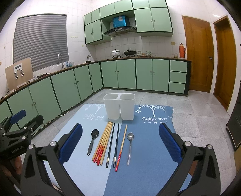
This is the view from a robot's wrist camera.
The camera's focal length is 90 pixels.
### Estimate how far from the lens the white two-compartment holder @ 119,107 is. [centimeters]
approx. 46.2 centimeters

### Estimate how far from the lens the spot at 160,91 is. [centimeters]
approx. 190.0 centimeters

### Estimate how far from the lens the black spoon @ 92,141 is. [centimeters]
approx. 34.7 centimeters

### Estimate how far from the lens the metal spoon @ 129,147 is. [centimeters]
approx. 32.1 centimeters

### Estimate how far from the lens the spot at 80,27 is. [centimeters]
approx. 190.3 centimeters

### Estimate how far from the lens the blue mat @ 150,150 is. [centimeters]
approx. 29.1 centimeters

